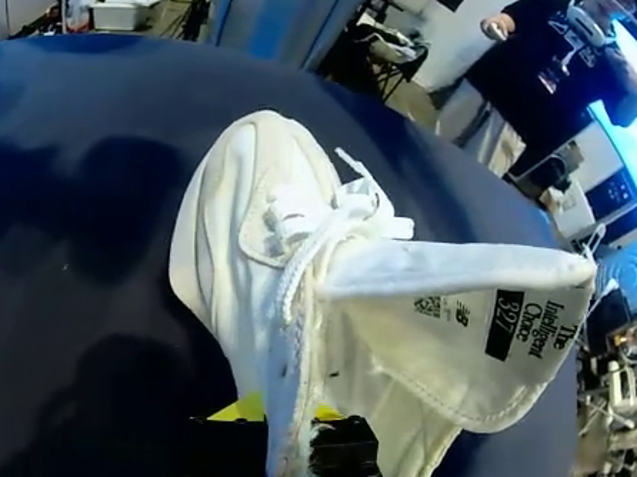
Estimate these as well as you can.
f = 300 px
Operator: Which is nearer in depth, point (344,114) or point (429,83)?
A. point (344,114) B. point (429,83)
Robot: A
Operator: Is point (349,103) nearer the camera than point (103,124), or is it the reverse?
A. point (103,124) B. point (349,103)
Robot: A
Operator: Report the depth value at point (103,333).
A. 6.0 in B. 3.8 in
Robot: A
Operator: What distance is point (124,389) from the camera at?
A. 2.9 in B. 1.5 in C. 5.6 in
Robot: C
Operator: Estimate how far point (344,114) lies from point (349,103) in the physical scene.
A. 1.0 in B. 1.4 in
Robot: B
